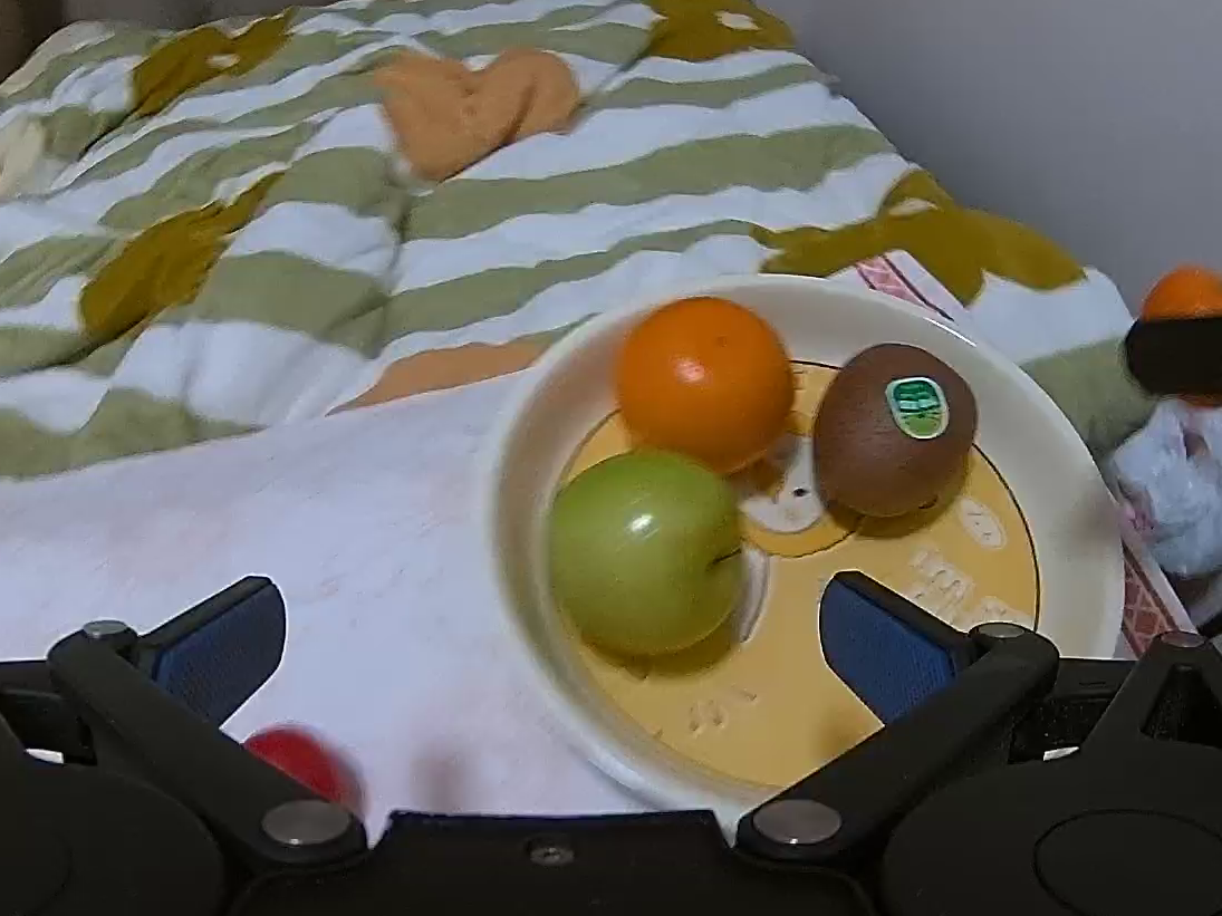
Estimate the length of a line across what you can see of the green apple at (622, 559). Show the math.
Physical size ≈ 5.3 cm
Endpoints: (545, 565), (740, 552)
Apparent size = √((740 − 545)² + (565 − 552)²) = 195 px
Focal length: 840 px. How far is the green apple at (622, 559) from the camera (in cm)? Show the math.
Depth = focal length × physical size / apparent size = 840 × 5.3 / 195 = 22.8 cm
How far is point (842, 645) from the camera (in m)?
0.132
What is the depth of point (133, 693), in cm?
8.1
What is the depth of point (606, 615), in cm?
21.6
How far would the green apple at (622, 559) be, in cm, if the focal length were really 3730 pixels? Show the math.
Depth = focal length × physical size / apparent size = 3730 × 5.3 / 195 = 101.4 cm
